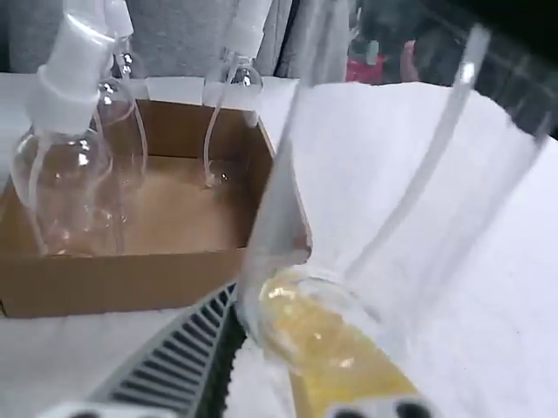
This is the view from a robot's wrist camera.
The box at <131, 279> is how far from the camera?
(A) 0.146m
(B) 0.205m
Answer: B
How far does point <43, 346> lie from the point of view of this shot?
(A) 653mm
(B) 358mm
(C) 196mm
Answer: C
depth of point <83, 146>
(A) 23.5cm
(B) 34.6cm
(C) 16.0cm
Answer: C
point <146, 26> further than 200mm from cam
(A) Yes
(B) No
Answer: A
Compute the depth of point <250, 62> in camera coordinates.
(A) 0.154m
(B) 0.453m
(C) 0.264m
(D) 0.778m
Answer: C
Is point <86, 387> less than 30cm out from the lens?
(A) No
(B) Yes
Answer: B
